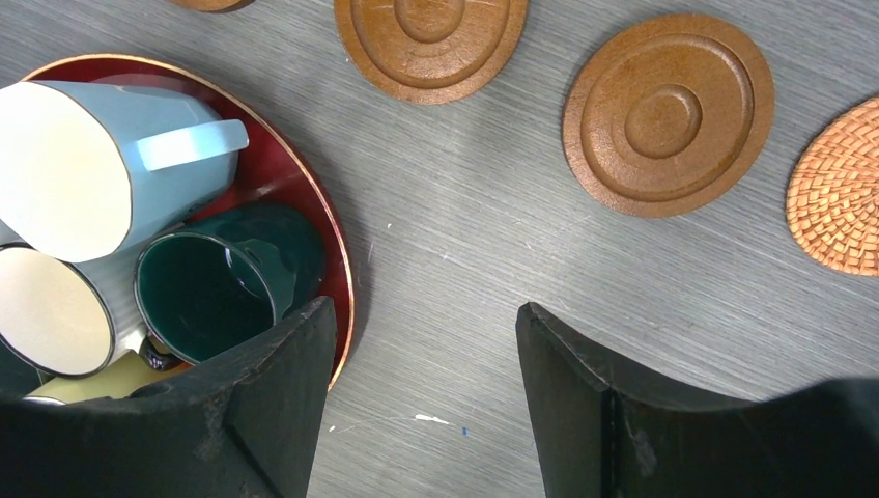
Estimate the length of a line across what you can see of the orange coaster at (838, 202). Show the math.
Physical span ≈ 8.6 cm
Edge pixels: (831, 121), (831, 268)
Apparent span = 268 - 121 = 147 px
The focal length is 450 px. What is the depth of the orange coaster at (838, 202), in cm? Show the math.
Depth = focal length * physical span / apparent span = 450 * 8.6 / 147 = 26.3 cm
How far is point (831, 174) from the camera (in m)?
0.25
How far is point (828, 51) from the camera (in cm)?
23.2
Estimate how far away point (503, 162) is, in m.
0.28
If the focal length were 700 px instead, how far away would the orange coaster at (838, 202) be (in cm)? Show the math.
Depth = focal length * physical span / apparent span = 700 * 8.6 / 147 = 41.0 cm
